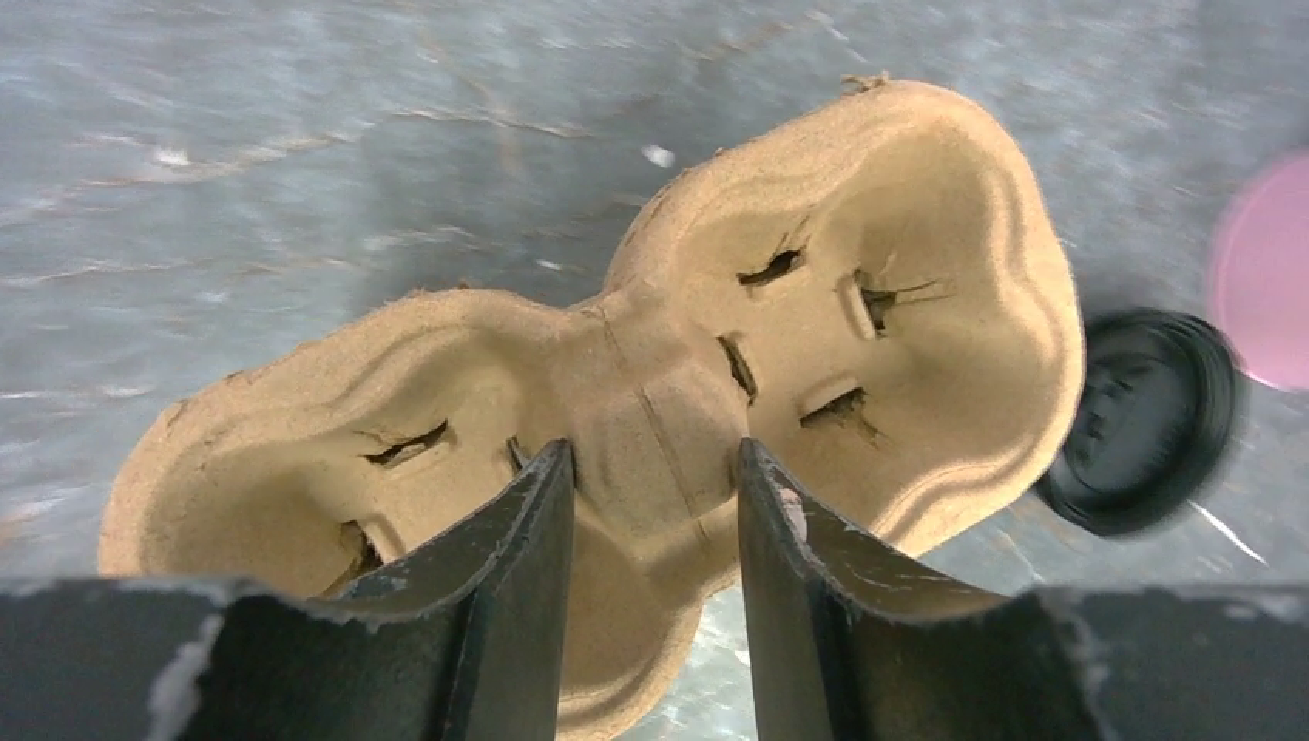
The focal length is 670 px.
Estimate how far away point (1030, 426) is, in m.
0.16
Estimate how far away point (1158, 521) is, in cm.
27.7
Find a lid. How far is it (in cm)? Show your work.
Pixel: (1161, 392)
Edge pixels: (1110, 535), (1181, 314)
Size in the image = sqrt((1181 - 1110)^2 + (535 - 314)^2) = 232 px
Actual size ≈ 9.3 cm
Distance = focal length * actual size / size in the image = 670 * 9.3 / 232 = 26.9 cm
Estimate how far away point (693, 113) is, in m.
0.24
